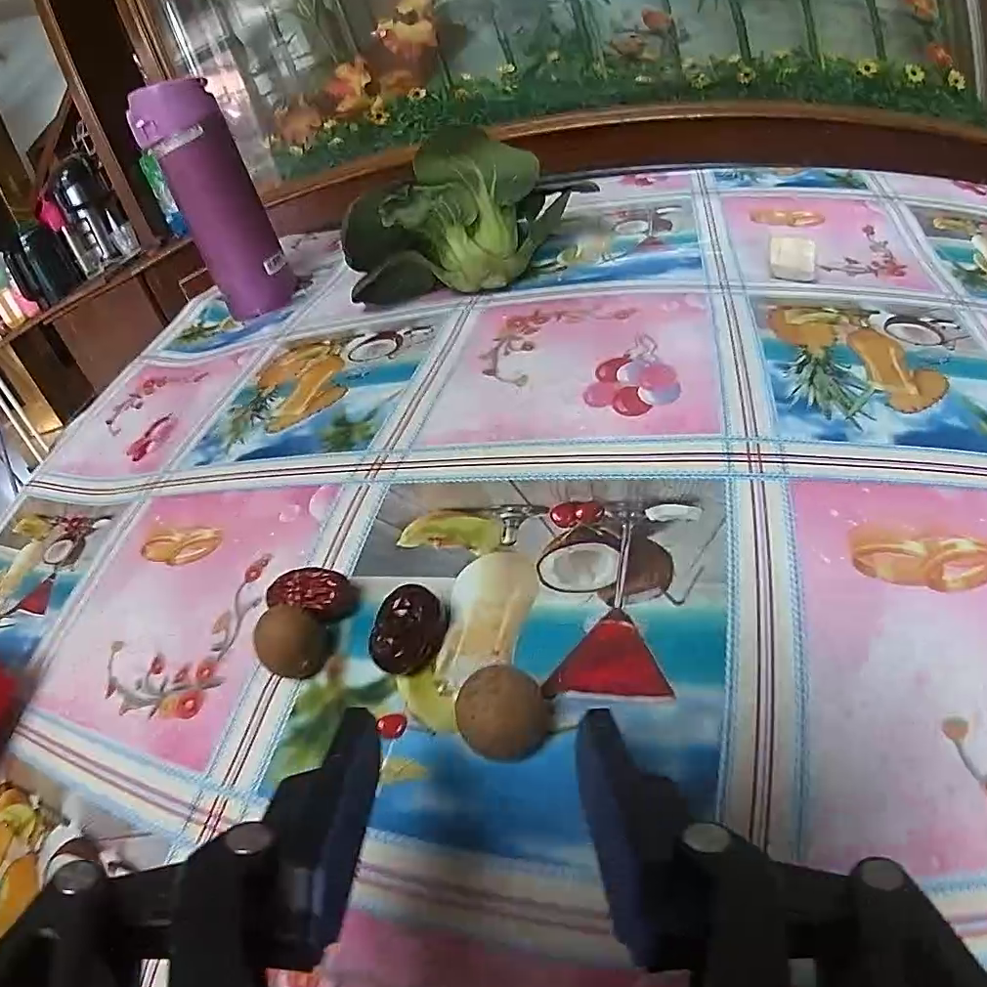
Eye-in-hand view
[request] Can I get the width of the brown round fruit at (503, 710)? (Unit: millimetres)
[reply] 23
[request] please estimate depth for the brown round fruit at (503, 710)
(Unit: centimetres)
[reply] 13.5
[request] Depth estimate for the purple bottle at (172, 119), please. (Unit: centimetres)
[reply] 30.3
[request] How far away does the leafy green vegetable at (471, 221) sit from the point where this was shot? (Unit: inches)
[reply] 11.7
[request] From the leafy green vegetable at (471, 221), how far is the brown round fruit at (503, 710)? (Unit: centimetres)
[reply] 27.8
